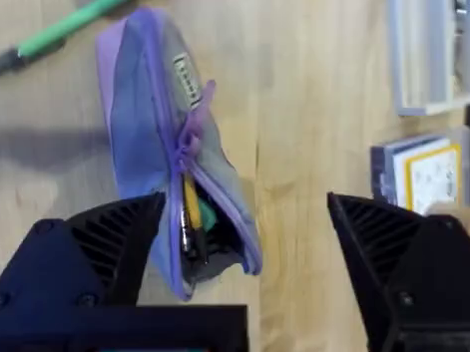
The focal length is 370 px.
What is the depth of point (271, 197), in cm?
38.5
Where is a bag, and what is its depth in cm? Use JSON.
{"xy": [155, 97], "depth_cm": 23.1}
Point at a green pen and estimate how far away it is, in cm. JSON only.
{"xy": [46, 41], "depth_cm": 27.1}
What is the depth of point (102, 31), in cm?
29.3
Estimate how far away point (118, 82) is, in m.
0.271
